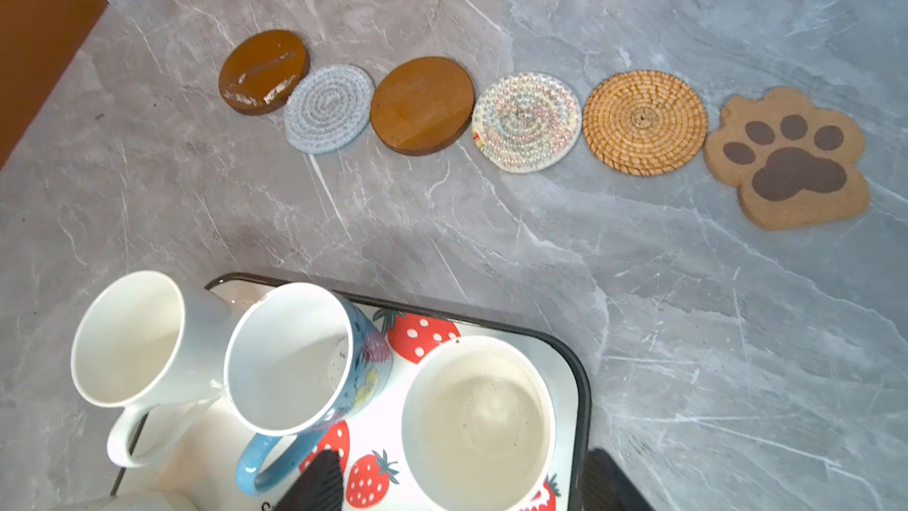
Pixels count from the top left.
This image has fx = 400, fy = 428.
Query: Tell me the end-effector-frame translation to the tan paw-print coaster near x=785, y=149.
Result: 27 cm right, 0 cm up and 26 cm forward from the fingertips.
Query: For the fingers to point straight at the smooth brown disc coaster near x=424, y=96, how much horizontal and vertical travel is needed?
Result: Just 4 cm left and 3 cm up.
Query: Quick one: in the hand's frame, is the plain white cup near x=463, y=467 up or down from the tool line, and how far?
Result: The gripper's vertical error to the plain white cup near x=463, y=467, expressed in its own frame, is 12 cm down.
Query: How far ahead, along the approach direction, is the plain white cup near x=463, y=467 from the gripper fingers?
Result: Looks like 9 cm.
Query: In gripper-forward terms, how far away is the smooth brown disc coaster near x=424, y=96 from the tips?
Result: The smooth brown disc coaster near x=424, y=96 is 37 cm ahead.
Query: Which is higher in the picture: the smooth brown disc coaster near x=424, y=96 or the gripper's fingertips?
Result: In the picture, the smooth brown disc coaster near x=424, y=96 appears higher than the gripper's fingertips.
